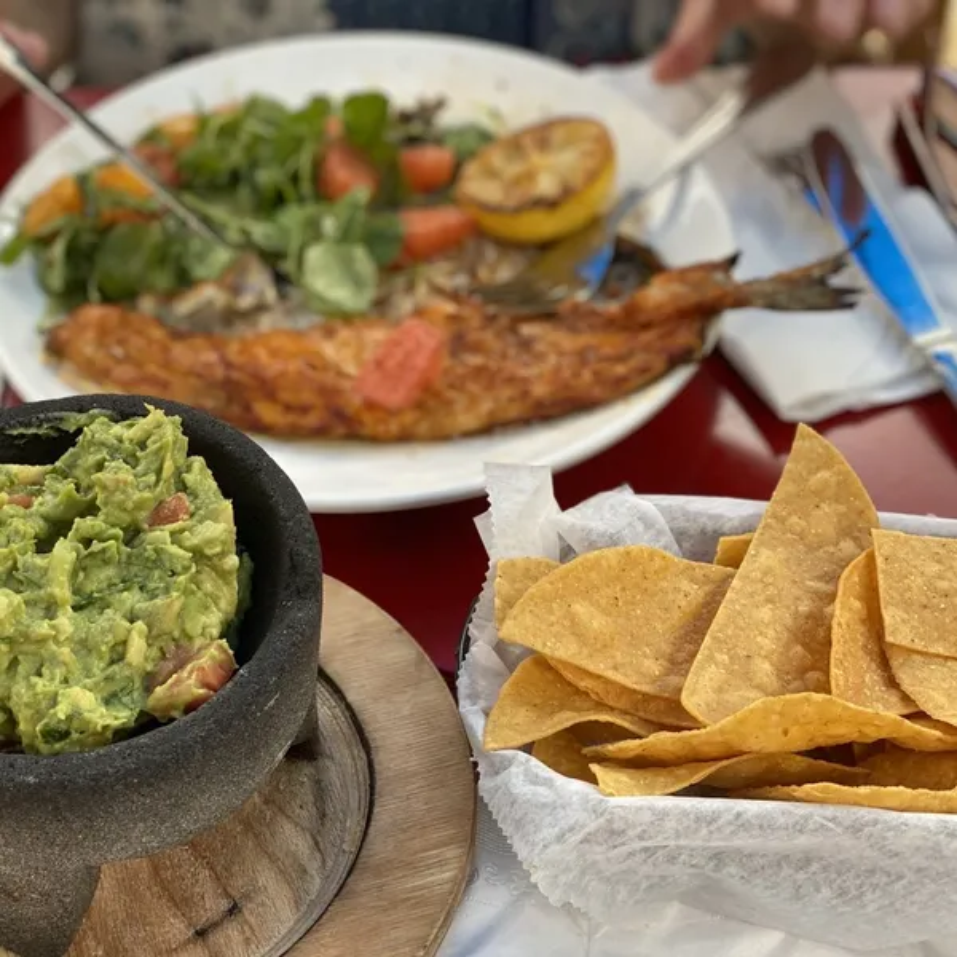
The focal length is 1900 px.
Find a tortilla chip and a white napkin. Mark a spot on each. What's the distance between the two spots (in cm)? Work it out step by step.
Tortilla chip: at (783, 589), depth ~ 55.0 cm
White napkin: at (799, 236), depth ~ 76.8 cm
Difference in the image plane ~ 13.6 cm
Depth difference = 76.8 - 55.0 = 21.8 cm
Straight-line distance = sqrt(difference in the image plane**2 + depth difference**2) = sqrt(13.6**2 + 21.8**2) = 25.7 cm
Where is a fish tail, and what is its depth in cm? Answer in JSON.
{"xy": [803, 289], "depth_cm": 67.5}
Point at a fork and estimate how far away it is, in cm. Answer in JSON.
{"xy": [598, 240], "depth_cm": 75.0}
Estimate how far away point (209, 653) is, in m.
0.492
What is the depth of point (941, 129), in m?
0.809
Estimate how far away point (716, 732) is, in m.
0.512
